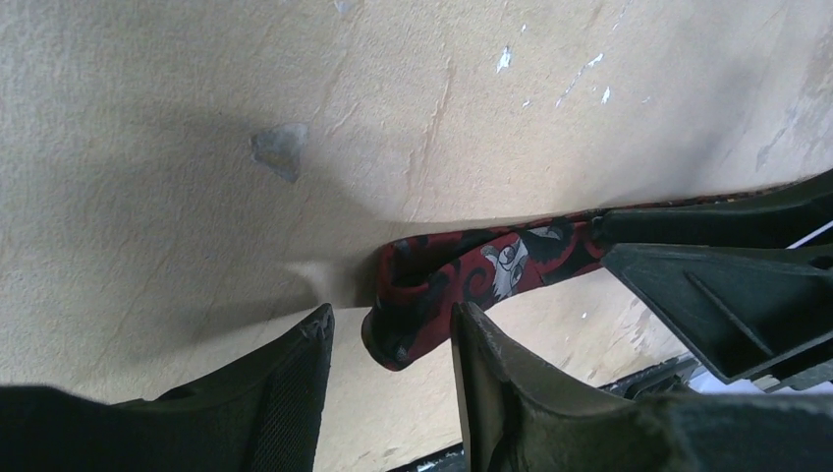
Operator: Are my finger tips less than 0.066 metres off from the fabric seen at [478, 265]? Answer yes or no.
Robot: Yes
